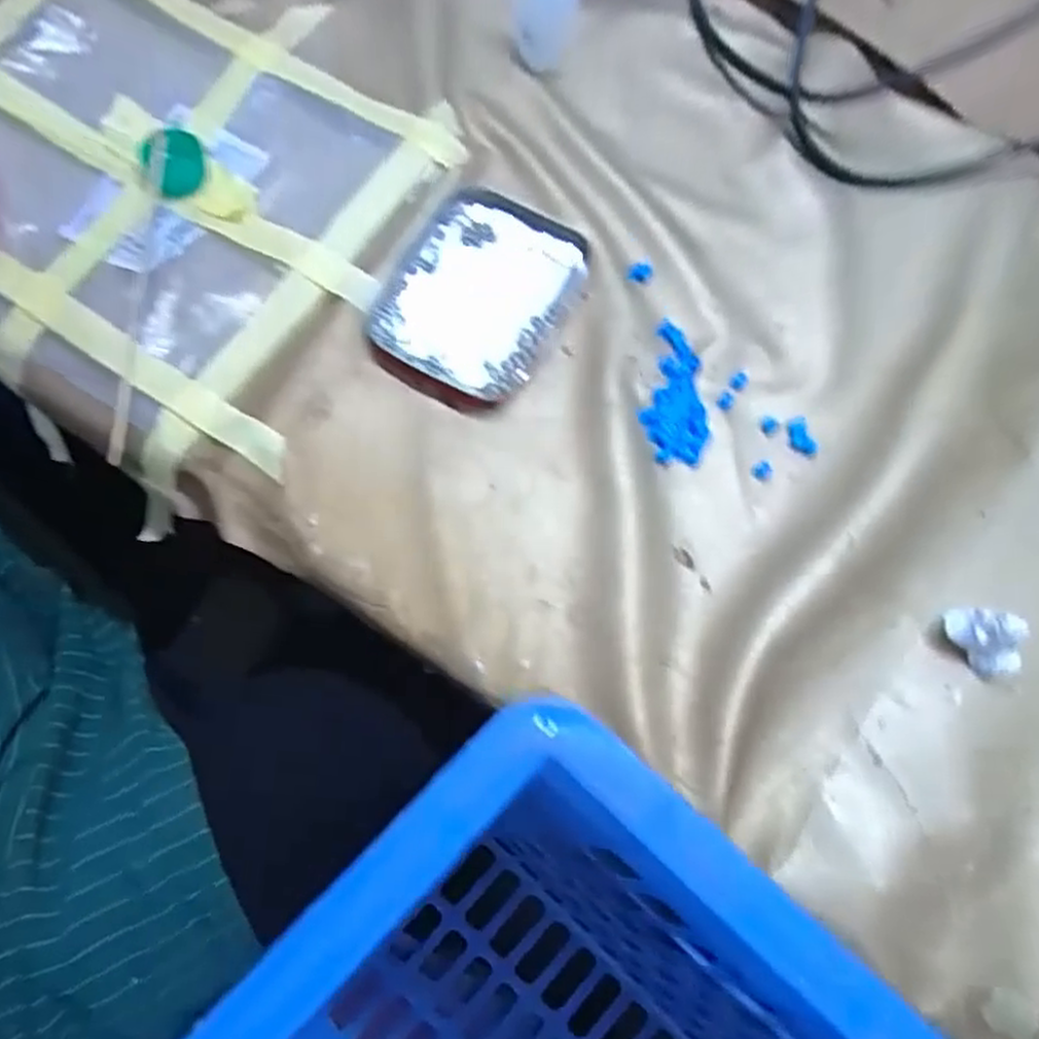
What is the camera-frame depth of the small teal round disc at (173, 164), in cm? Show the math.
Edges: (173, 126), (173, 201)
Actual span across the line of sight ~ 3.7 cm
Apparent span = 201 - 126 = 75 px
Focal length ~ 790 px
Distance from the camera = focal length * actual span / apparent span = 790 * 3.7 / 75 = 39.0 cm
